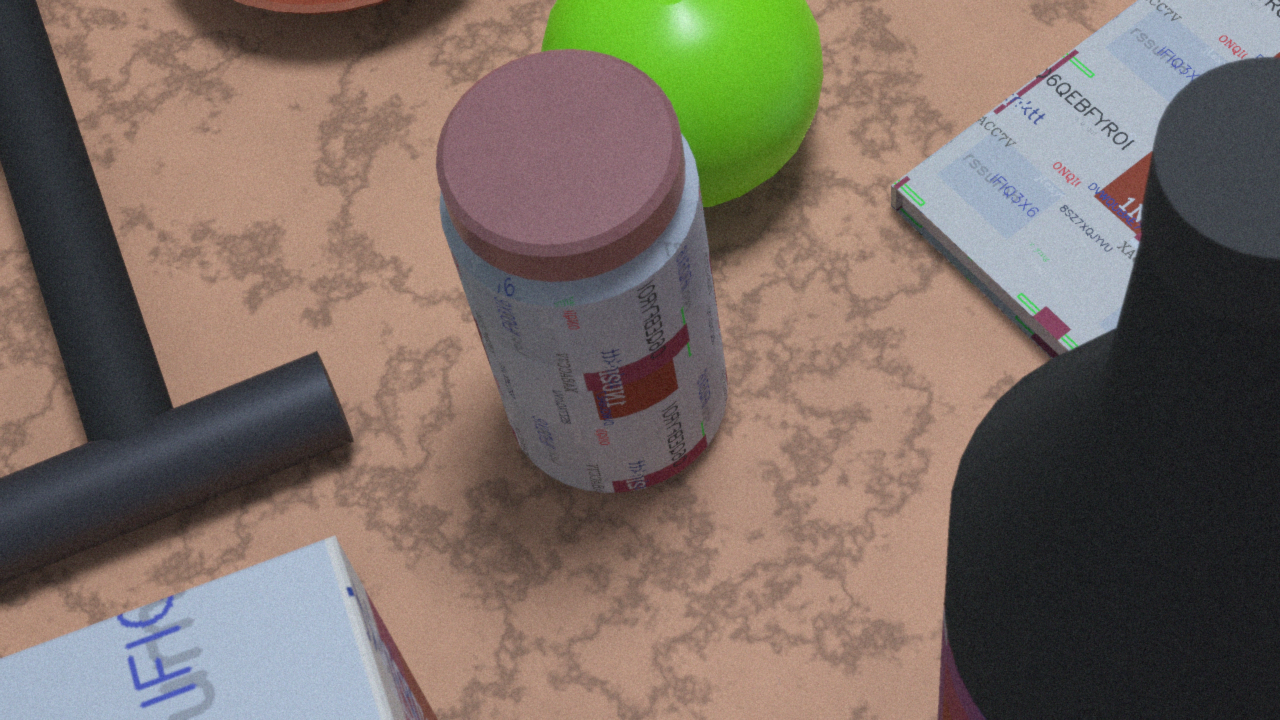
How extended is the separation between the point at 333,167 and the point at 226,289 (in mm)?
50

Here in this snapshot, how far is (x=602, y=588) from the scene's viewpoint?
1.904 feet

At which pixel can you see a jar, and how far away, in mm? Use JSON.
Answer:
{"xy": [586, 266], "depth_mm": 488}

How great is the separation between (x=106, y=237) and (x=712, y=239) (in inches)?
6.82

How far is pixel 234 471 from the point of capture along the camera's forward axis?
1.930 feet

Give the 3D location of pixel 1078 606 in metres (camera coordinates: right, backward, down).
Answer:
(0.069, -0.347, 0.039)

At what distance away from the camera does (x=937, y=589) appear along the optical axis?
571 mm

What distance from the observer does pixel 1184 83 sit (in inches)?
24.47

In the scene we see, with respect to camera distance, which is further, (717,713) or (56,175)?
(56,175)

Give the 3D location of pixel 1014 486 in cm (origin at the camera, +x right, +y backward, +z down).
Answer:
(6.1, -35.5, 2.1)

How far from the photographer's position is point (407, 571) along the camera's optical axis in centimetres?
58.8

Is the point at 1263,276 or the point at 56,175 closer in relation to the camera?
the point at 1263,276

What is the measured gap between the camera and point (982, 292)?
0.610m

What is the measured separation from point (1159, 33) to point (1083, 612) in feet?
1.061

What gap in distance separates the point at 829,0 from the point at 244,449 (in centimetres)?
22.4

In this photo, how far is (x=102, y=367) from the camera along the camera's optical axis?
1.964 feet

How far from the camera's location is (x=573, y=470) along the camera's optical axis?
57.8 centimetres

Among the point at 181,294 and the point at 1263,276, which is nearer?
the point at 1263,276
